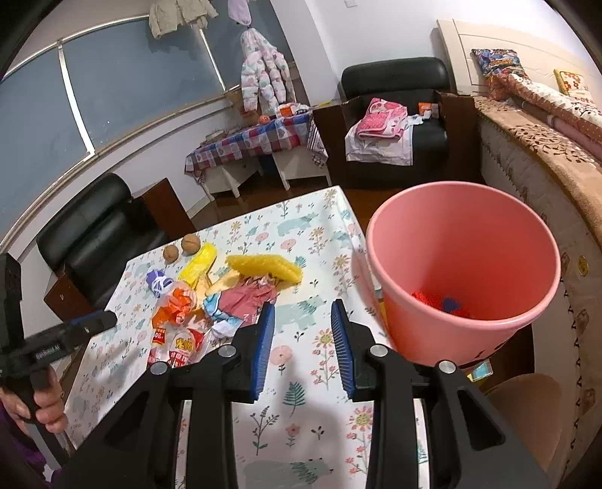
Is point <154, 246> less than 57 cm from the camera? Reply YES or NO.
NO.
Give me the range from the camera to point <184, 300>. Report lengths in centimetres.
24.4
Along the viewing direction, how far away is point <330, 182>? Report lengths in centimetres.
150.1
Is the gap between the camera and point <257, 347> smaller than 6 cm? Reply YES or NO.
NO.
